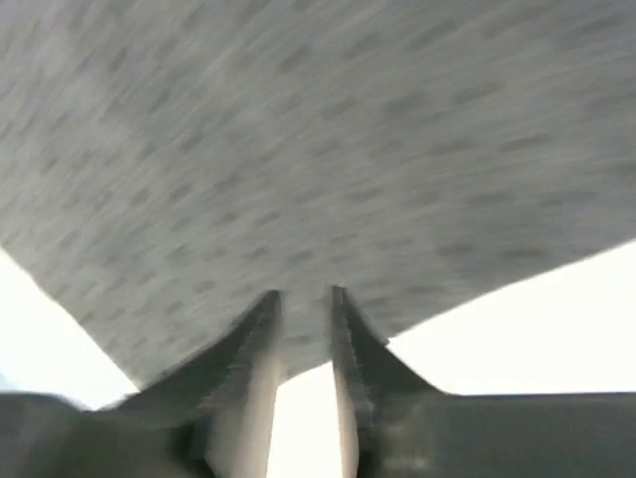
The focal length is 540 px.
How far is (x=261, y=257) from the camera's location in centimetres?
24.8

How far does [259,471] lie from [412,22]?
143mm

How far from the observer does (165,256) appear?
273 millimetres

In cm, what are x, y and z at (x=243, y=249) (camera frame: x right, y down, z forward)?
(-3.4, 0.5, 25.2)

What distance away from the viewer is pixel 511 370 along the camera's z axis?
0.223 m

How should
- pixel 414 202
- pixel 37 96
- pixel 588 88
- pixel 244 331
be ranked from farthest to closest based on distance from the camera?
pixel 37 96 → pixel 414 202 → pixel 588 88 → pixel 244 331

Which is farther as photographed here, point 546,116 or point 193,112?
point 193,112

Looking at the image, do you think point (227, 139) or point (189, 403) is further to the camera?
point (227, 139)

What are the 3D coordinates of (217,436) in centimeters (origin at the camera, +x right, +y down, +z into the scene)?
(-1.5, 2.9, 7.9)

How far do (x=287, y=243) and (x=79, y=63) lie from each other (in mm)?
125

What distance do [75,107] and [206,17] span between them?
0.088 meters

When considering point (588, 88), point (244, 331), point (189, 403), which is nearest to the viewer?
point (189, 403)

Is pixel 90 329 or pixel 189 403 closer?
pixel 189 403

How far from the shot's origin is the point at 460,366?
0.229 metres

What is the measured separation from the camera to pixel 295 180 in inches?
8.89

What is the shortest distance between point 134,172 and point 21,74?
0.073 metres

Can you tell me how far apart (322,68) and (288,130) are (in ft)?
0.098

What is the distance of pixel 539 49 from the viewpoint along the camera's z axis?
16.2cm

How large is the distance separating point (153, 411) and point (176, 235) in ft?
0.663

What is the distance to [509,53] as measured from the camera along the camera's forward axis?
167 mm

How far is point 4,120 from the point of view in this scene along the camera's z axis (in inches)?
10.80

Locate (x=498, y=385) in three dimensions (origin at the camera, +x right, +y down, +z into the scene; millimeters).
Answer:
(77, 62, 227)

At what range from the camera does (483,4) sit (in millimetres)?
163
